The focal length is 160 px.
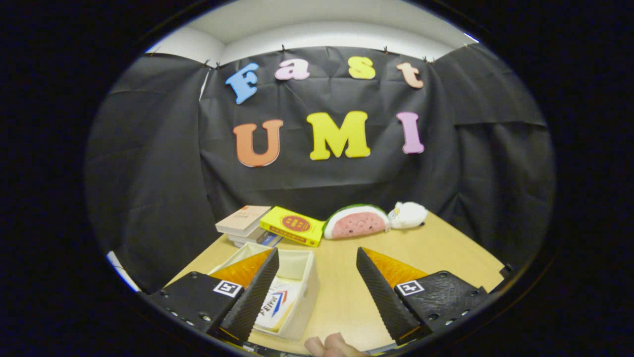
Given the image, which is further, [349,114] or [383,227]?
[349,114]

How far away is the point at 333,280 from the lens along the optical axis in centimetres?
39.4

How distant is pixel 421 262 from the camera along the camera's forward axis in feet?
1.30

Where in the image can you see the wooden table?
(446,247)

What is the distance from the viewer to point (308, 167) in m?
0.93

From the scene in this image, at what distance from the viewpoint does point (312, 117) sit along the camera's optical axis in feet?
2.90

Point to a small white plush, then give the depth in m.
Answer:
(408,214), 0.638 m

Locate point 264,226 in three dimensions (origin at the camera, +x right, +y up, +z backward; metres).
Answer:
(-0.236, -0.215, -0.609)

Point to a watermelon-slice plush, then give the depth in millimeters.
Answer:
(355, 222), 636 millimeters

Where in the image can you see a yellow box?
(292,225)

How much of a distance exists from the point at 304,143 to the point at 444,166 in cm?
98.9

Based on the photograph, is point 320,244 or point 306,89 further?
point 306,89

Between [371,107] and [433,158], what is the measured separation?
0.58m

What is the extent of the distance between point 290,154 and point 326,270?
72.9cm

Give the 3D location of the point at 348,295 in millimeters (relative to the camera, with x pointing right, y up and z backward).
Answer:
(73, -359, -319)

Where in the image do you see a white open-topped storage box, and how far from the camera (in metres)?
[307,292], 0.243 metres

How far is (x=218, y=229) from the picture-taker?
550 millimetres

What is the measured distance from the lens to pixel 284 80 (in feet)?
2.75

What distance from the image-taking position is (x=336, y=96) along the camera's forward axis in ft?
2.80

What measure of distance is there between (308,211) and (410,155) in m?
0.78

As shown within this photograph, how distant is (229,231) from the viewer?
540 mm
